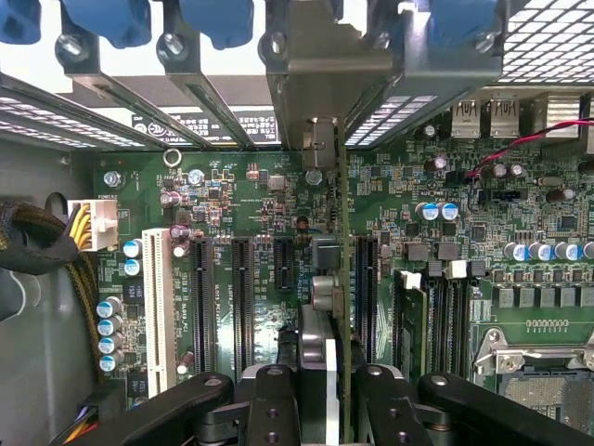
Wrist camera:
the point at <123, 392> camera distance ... 18 centimeters.
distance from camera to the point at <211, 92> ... 9 centimeters.
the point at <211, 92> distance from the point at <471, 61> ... 6 centimeters.
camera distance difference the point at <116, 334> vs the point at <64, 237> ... 4 centimeters.
